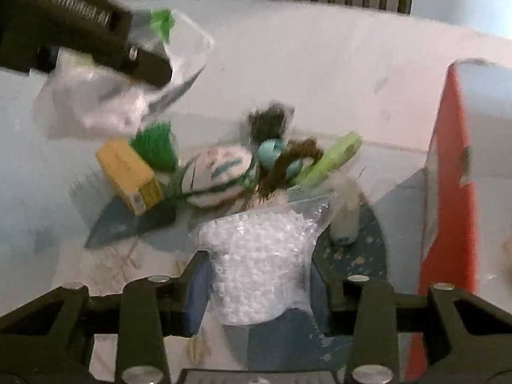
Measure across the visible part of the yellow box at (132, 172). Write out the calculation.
Actual span: about 3.6 cm
Edges: (113, 189), (145, 161)
Apparent span = sqrt((145 - 113)^2 + (189 - 161)^2) = 43 px
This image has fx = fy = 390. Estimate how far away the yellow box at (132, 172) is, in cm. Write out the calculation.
Distance from the camera = focal length * actual span / apparent span = 390 * 3.6 / 43 = 32.7 cm
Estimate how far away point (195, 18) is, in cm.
58.7
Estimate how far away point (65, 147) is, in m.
0.405
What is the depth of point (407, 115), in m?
0.386
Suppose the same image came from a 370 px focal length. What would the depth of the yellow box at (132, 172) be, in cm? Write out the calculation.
Distance from the camera = focal length * actual span / apparent span = 370 * 3.6 / 43 = 31.0 cm
